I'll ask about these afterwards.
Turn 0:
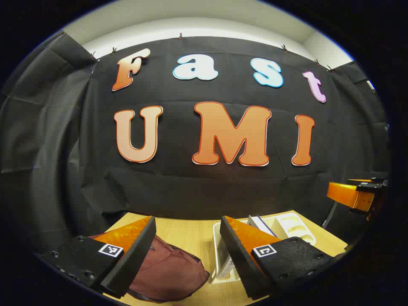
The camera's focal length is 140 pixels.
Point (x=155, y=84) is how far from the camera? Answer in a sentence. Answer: From the lens, point (x=155, y=84) is about 0.643 m away.
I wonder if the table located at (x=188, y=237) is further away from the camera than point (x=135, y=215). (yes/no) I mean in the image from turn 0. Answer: no
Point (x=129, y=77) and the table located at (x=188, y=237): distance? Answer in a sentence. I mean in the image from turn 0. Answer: The estimated distance from the table located at (x=188, y=237) to point (x=129, y=77) is 1.091 m.
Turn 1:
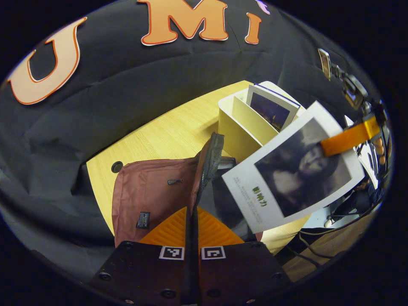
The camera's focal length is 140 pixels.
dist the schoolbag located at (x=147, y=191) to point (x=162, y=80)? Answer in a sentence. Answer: Point (x=162, y=80) lies at a distance from the schoolbag located at (x=147, y=191) of about 0.438 m.
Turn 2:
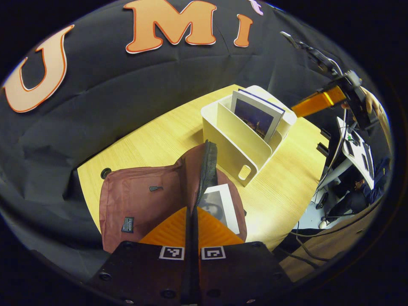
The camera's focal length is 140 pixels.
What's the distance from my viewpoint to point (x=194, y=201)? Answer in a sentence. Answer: The estimated depth of point (x=194, y=201) from the camera is 0.137 m.
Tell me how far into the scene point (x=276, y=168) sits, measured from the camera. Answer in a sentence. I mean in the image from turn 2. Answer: From the lens, point (x=276, y=168) is about 0.481 m away.
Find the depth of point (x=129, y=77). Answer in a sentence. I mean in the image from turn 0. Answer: The distance between the lens and point (x=129, y=77) is 0.632 m.
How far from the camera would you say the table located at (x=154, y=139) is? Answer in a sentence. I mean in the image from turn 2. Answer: From the lens, the table located at (x=154, y=139) is about 0.547 m away.
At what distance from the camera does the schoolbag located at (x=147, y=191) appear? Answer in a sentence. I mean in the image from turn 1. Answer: The schoolbag located at (x=147, y=191) appears at a camera distance of 0.309 m.
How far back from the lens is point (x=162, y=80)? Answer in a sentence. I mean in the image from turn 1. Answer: The range from the camera to point (x=162, y=80) is 0.427 m.
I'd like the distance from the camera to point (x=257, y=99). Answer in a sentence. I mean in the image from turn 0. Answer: In camera coordinates, point (x=257, y=99) has a depth of 0.639 m.
